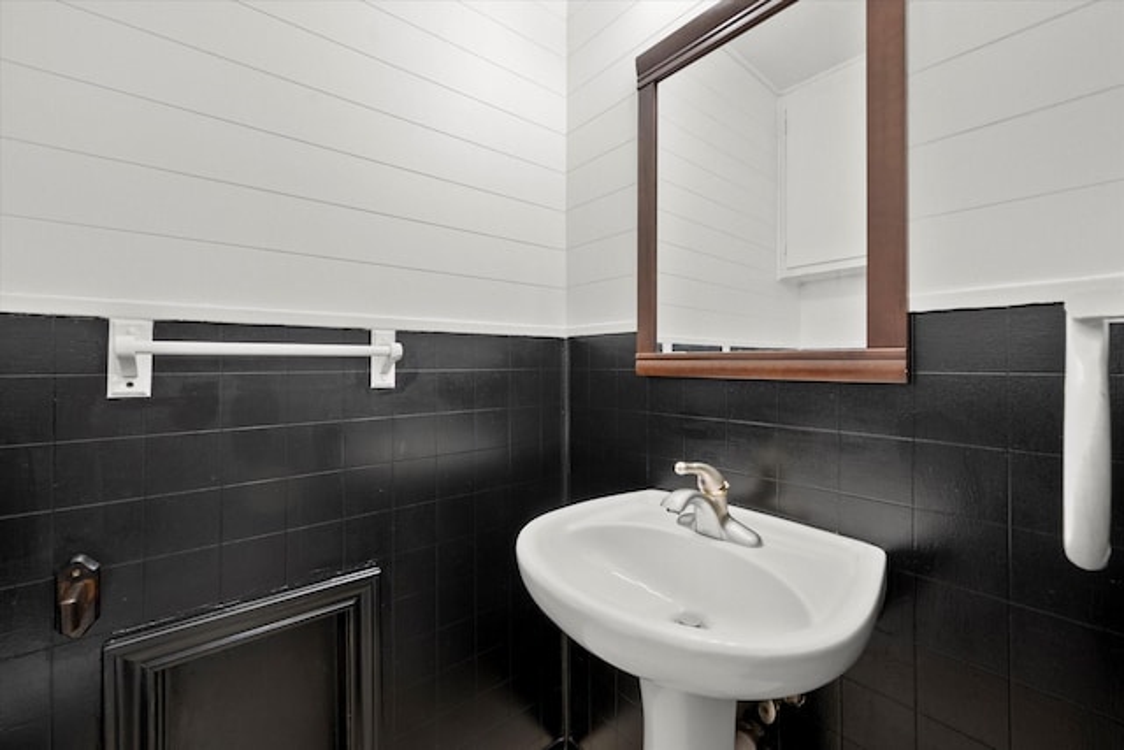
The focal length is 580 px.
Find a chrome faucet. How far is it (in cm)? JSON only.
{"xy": [708, 506], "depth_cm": 83.1}
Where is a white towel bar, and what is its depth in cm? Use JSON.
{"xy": [144, 350], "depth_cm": 71.5}
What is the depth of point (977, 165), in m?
0.661
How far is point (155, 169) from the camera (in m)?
0.763
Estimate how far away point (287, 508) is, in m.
0.856
